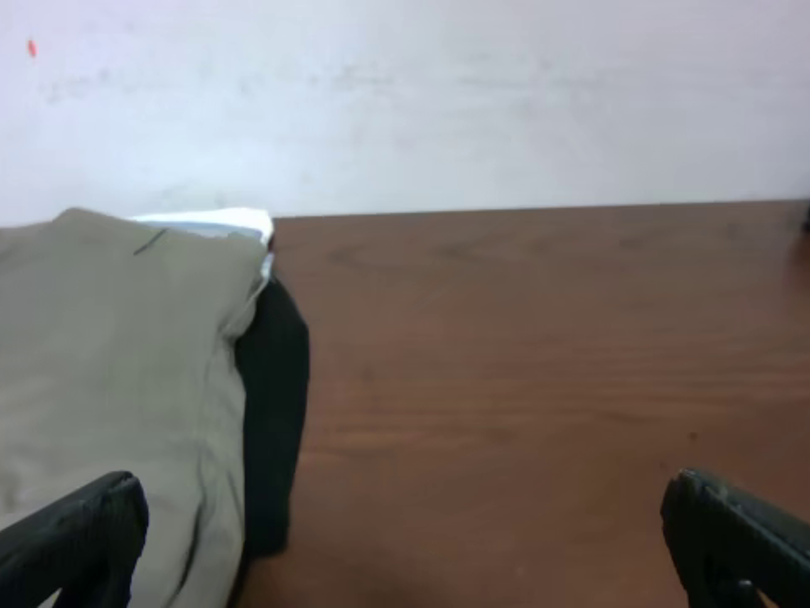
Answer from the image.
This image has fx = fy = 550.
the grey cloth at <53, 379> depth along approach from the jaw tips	19.8 cm
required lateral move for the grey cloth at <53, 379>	Left
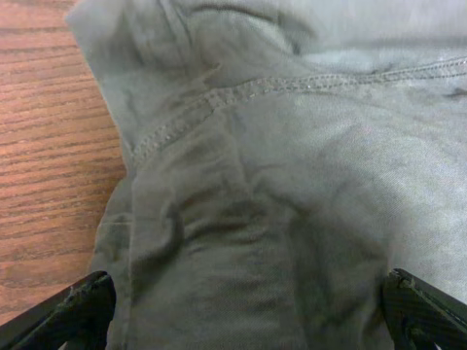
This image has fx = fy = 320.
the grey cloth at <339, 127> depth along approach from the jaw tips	5.1 cm
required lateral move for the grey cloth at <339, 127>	Right
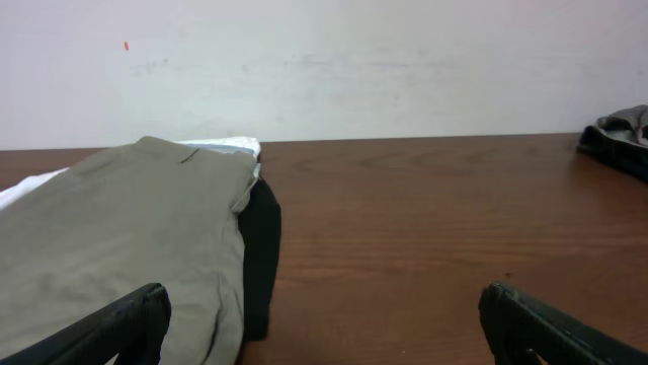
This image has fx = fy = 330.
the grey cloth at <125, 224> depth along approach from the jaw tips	22.7 cm
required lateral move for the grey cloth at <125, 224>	Left
